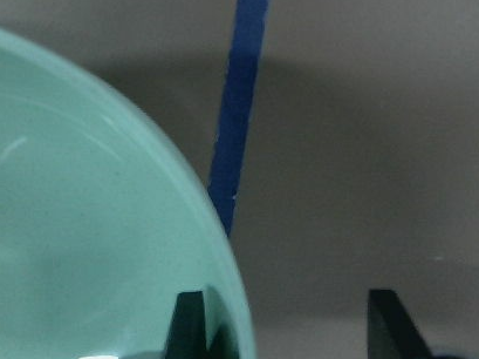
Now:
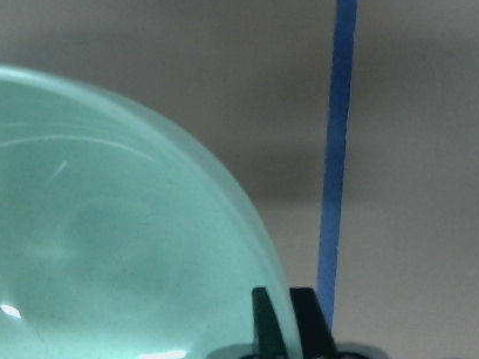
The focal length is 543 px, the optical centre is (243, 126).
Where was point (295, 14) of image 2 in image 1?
out of view
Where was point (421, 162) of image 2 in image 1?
[380, 84]
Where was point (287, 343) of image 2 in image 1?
on the gripper
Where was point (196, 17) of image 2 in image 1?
out of view
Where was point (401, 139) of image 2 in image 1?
[353, 44]
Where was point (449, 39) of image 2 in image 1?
out of view
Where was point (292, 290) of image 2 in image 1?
on the gripper
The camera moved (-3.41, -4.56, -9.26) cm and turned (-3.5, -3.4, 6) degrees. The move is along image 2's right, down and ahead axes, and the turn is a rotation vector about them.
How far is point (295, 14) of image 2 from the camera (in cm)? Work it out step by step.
Match in image 1: out of view, so can't triangulate
Depth: about 24.9 cm
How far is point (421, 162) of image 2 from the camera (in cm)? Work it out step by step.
Match in image 1: (380, 84)
Lens distortion: small
Without the rotation = (380, 84) rotated by (3.5, 3.4, -6) degrees = (409, 33)
Shift in y = 33 - 162 = -129 px
Pixels from centre = 33 - 126 = -93 px
Depth = (focal length * move down - pixels from centre * move ahead) / shift = (543 * (-4.56) - (-93) * (-9.26)) / (-129) = (-2476.08 - 861.18) / (-129) = -3337.26 / (-129) = 25.9 cm
